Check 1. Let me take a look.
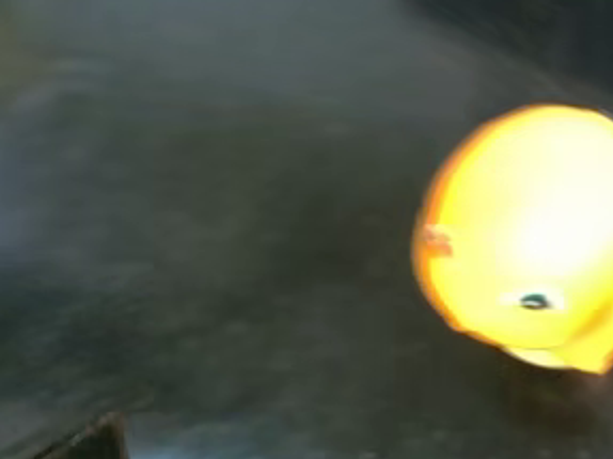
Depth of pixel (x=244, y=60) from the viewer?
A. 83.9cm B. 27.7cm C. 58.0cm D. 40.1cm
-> D
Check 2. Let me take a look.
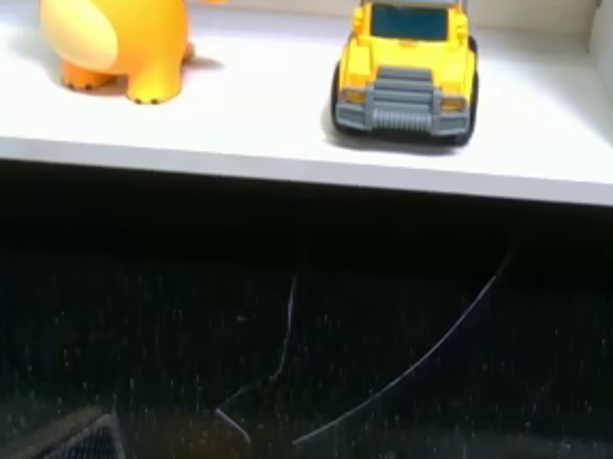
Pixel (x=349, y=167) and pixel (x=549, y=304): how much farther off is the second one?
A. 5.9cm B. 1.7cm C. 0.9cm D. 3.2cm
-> A
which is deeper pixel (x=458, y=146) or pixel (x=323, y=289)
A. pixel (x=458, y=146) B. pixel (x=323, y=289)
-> B
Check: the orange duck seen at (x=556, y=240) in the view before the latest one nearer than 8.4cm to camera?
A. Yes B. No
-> B
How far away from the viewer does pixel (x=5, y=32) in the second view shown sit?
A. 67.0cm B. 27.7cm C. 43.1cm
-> C
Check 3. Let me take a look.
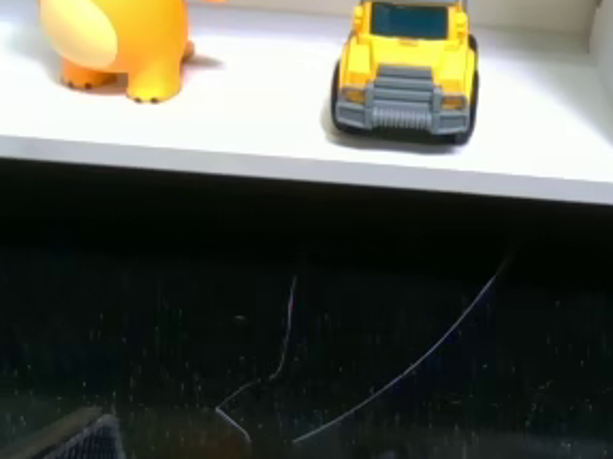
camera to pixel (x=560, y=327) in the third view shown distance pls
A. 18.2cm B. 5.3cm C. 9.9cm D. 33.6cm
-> D
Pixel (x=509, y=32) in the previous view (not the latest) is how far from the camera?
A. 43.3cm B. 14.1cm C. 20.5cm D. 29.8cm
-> A
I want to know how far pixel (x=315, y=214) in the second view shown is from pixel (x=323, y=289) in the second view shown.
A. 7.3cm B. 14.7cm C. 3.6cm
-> A
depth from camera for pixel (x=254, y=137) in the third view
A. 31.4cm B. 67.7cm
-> A
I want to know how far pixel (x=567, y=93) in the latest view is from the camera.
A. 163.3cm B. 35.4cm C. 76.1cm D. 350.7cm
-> B
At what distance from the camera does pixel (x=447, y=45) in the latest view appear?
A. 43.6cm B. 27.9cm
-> B
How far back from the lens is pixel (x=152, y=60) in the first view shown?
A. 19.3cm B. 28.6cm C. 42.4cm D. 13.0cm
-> C
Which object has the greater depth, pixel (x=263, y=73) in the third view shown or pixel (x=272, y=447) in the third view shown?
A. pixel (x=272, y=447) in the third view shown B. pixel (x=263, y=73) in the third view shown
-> B
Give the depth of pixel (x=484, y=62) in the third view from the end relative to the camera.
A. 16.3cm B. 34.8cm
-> B
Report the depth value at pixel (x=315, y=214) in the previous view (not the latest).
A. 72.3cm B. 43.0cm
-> B
